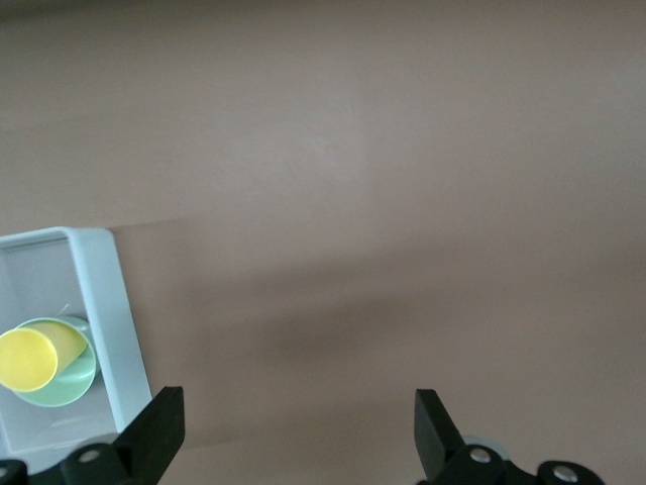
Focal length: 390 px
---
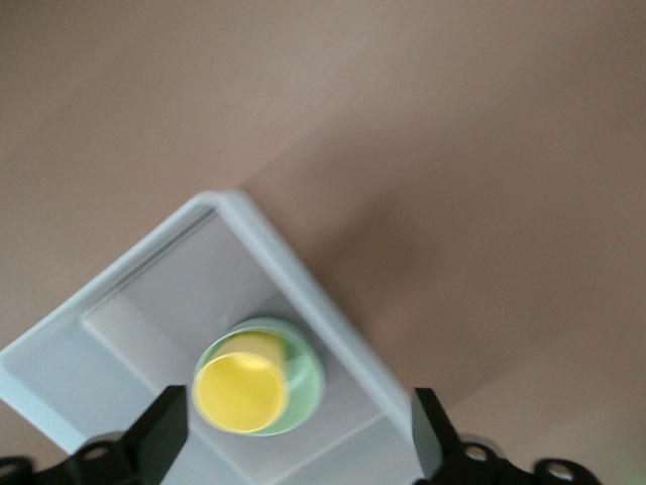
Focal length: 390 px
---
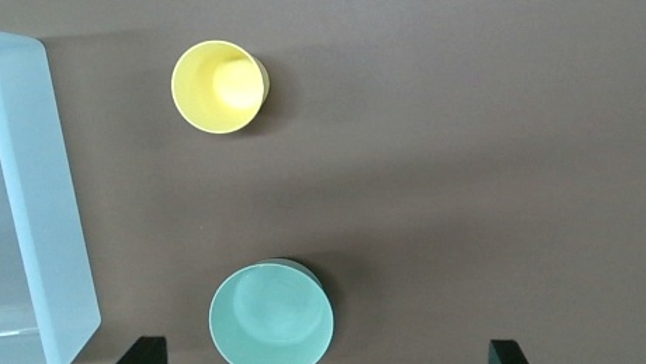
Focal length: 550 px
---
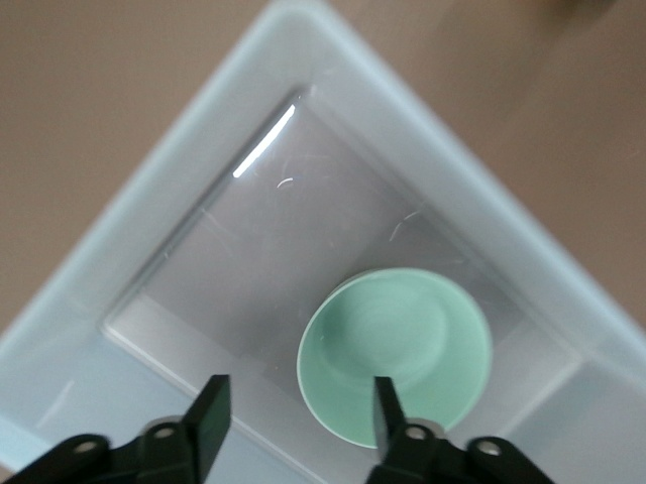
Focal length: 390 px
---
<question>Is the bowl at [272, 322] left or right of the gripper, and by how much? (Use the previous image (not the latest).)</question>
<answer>left 84 millimetres</answer>
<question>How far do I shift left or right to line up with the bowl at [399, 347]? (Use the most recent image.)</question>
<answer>right 62 millimetres</answer>
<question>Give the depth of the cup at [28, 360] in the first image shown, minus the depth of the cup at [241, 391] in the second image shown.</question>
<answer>128 millimetres</answer>
